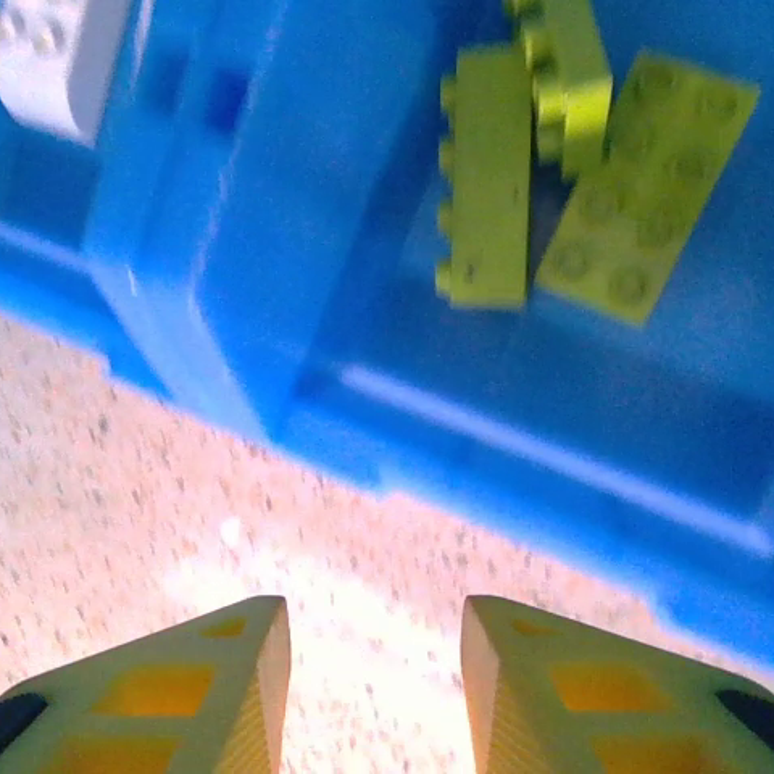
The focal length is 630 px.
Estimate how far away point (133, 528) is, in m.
0.24
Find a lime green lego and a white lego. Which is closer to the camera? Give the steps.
Lime green lego: at (679, 116), depth ≈ 15.7 cm
White lego: at (52, 47), depth ≈ 20.1 cm
Comparison: 15.7 < 20.1
Closer to the camera: lime green lego
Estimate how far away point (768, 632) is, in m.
0.13
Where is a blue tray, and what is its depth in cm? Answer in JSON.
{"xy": [242, 249], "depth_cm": 10.8}
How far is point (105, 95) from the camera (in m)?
0.22
